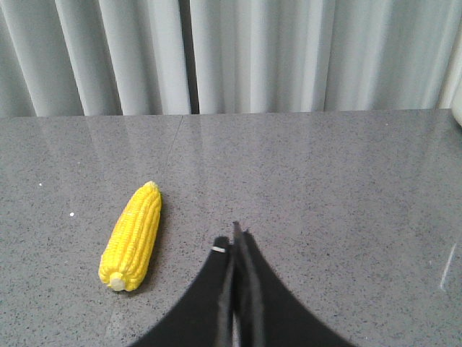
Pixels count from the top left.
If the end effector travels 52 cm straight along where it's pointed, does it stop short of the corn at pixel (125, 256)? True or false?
false
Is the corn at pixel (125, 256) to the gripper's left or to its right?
Left.
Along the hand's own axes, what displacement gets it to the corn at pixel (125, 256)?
Left 11.2 cm, then down 15.0 cm, then forward 21.7 cm.
